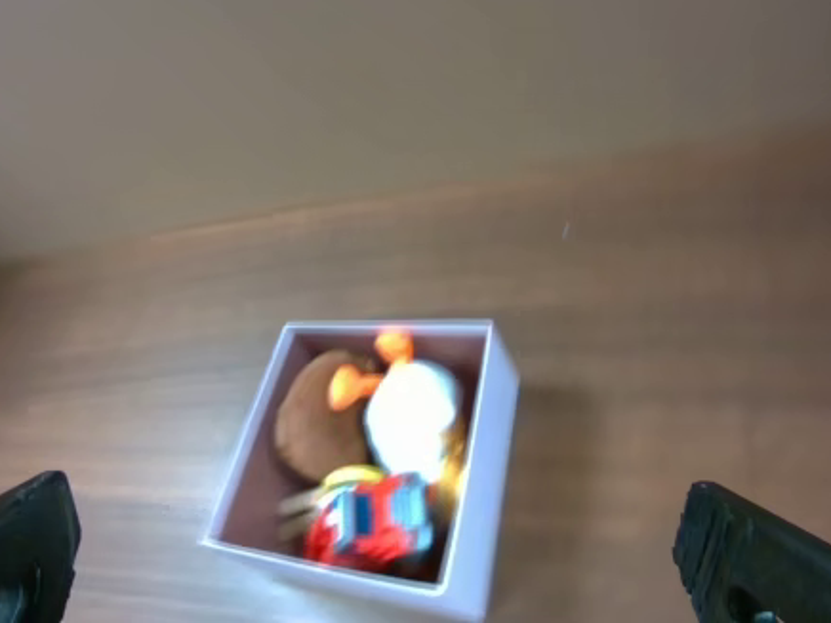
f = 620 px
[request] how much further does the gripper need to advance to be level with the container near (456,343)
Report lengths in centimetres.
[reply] Still 35.5 centimetres.
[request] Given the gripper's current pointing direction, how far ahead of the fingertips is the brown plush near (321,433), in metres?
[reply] Looks like 0.317 metres.
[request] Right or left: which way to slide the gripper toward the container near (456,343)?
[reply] Right, as far as I can tell.
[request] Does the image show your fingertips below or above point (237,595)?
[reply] The fingertips appear above point (237,595) in the image.
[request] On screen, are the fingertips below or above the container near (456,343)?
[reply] The fingertips appear below the container near (456,343) in the image.
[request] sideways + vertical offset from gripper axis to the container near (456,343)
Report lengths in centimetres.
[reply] To line the gripper up with the container near (456,343) in its own frame, it should move 5.1 centimetres to the right and 18.1 centimetres down.
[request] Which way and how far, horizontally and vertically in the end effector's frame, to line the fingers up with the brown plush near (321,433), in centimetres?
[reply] You'd move 5.5 centimetres to the left and 24.0 centimetres down.
